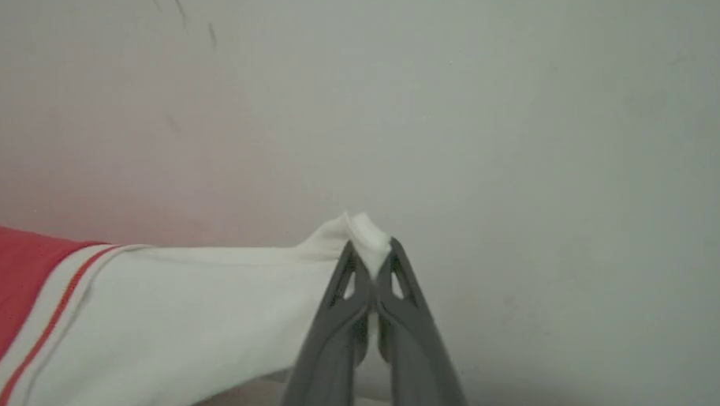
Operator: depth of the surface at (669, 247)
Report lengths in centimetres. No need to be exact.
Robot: 27
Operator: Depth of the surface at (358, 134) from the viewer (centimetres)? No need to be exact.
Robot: 27
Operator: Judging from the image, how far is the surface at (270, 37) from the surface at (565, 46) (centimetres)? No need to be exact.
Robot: 17
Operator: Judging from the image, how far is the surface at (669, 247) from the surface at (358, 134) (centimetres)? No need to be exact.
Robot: 24
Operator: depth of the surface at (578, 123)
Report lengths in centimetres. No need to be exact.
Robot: 24
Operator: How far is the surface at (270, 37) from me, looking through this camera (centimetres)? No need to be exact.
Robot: 25
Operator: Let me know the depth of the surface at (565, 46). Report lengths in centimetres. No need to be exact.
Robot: 22
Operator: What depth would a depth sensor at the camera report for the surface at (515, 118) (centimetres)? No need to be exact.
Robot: 24
